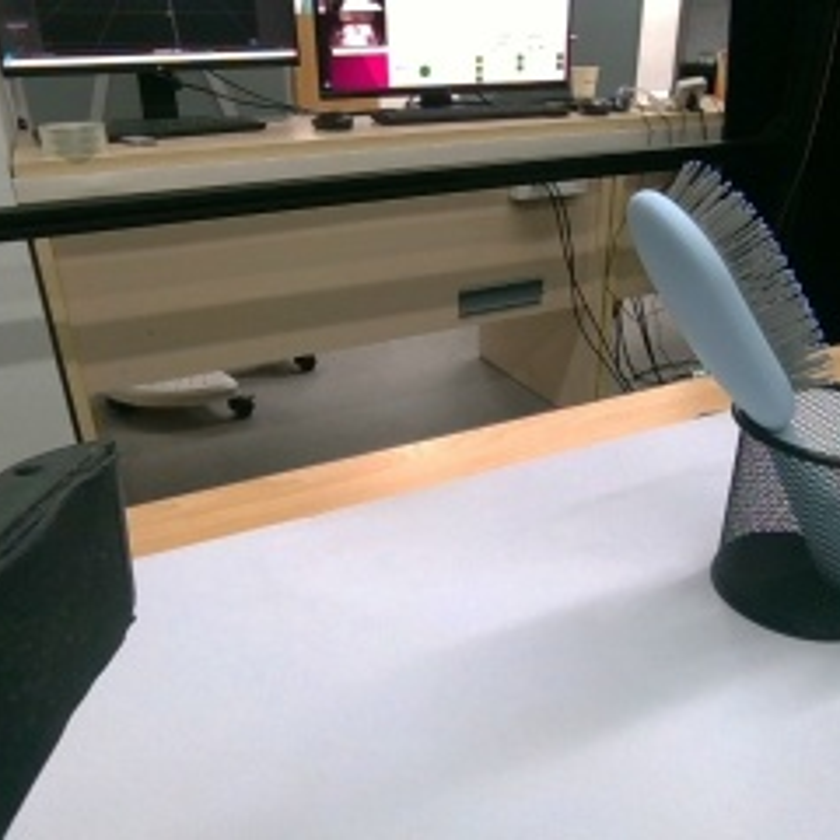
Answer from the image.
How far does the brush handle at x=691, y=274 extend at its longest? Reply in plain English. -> The span of the brush handle at x=691, y=274 along its longest direction is 0.115 m.
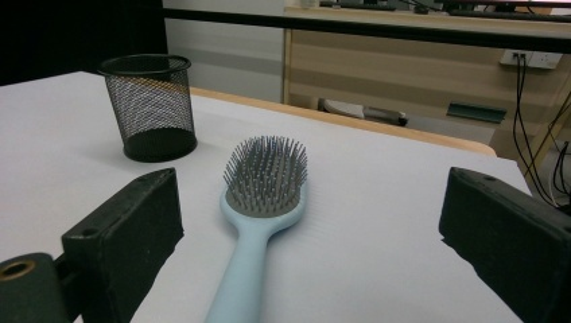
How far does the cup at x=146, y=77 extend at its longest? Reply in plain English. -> The span of the cup at x=146, y=77 along its longest direction is 0.125 m.
